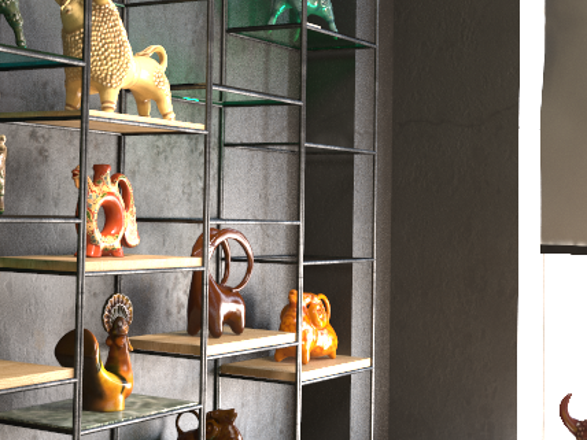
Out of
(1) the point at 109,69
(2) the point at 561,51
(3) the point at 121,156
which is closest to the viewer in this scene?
(1) the point at 109,69

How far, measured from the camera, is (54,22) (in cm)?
287

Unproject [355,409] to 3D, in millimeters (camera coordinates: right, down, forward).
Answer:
(194, 603, 3981)

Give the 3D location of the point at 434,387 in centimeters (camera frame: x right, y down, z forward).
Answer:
(46, 55, 413)

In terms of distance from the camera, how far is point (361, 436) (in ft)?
13.2

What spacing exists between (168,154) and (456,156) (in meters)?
1.17

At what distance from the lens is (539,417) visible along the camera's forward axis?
421 cm

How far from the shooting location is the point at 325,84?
399cm

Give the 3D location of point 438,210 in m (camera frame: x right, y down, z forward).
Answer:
(0.48, -0.03, 4.12)

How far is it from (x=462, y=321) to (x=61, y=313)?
1.61m

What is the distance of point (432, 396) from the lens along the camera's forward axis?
414 centimetres

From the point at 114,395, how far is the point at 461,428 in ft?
5.34

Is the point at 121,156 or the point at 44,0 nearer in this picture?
the point at 44,0

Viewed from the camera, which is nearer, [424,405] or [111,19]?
[111,19]

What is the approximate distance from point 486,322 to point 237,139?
1047 mm

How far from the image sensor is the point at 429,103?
4141 millimetres

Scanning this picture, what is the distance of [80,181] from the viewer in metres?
2.55

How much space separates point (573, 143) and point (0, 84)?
6.41 feet

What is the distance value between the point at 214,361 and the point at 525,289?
1.11m

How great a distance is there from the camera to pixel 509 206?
158 inches

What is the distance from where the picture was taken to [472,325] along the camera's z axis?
4.07m

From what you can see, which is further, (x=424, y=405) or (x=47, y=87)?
(x=424, y=405)

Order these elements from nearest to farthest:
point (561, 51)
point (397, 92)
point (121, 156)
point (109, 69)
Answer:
1. point (109, 69)
2. point (121, 156)
3. point (561, 51)
4. point (397, 92)
